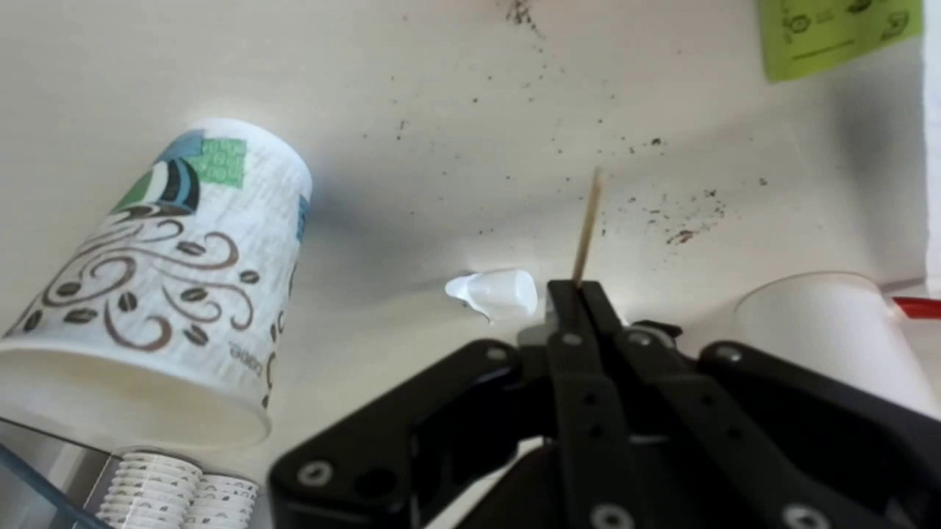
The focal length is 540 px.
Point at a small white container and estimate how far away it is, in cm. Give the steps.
Location: (500, 293)
Endpoints: (461, 300), (536, 290)
Apparent size = sqrt((536 - 461)^2 + (300 - 290)^2) = 76 px
True size ≈ 4.2 cm
Depth = focal length * true size / apparent size = 540 * 4.2 / 76 = 29.8 cm
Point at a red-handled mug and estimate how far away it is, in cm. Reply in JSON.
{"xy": [831, 339], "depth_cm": 27.0}
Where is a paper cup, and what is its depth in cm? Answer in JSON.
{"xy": [170, 279], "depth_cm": 16.9}
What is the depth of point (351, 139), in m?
0.226
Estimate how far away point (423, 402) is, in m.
0.104
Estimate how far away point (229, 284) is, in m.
0.181
